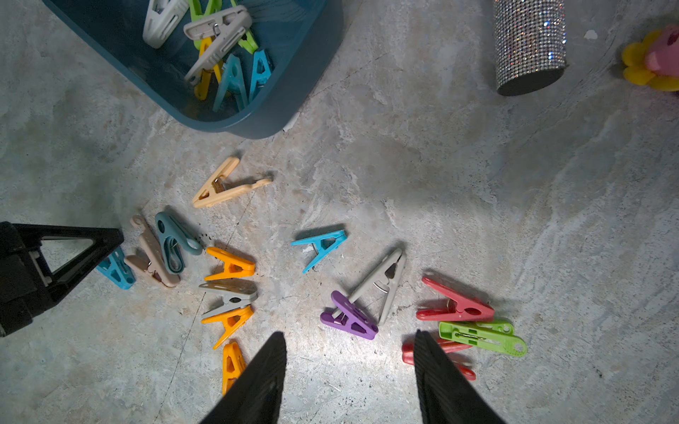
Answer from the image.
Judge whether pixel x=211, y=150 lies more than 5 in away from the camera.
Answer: yes
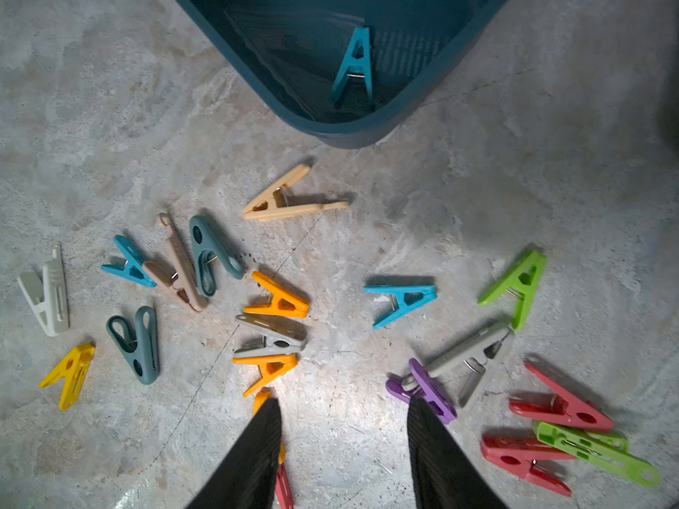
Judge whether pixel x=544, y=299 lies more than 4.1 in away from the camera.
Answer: yes
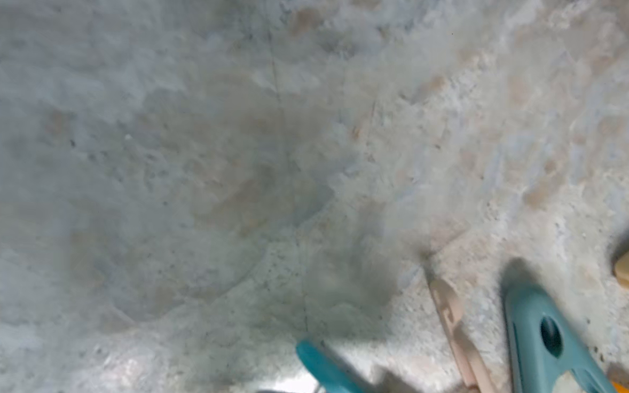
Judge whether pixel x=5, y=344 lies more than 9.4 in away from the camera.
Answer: no
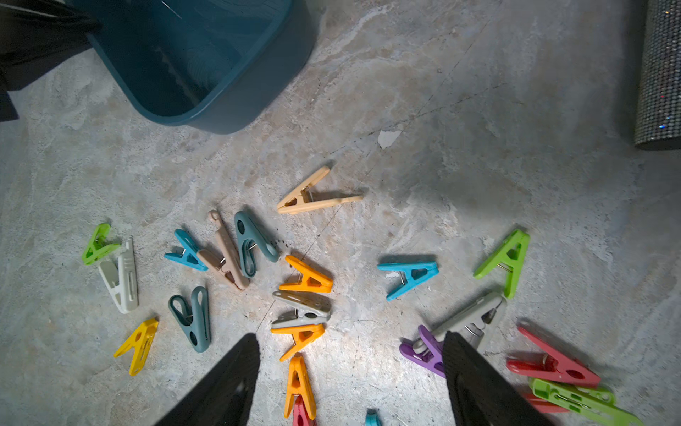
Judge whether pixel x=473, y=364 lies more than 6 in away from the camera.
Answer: no
